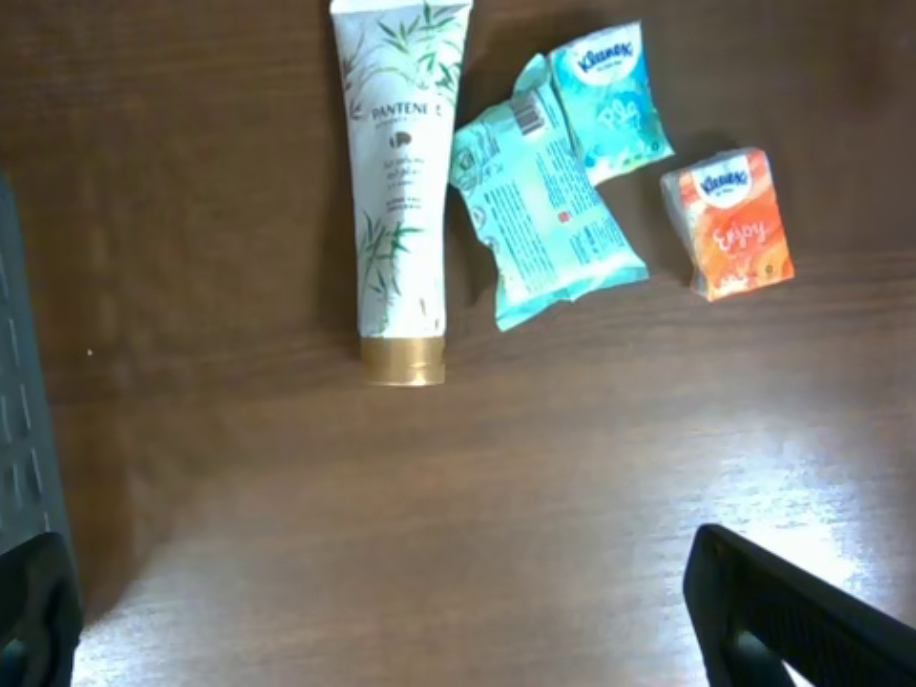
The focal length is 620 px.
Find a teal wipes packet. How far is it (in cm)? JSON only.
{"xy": [546, 228], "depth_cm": 32.7}
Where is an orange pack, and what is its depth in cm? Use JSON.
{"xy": [720, 197], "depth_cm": 33.6}
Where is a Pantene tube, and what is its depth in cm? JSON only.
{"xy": [397, 35], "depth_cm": 32.7}
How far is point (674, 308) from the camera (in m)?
0.374
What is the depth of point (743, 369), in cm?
38.0
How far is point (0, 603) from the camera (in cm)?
7.8
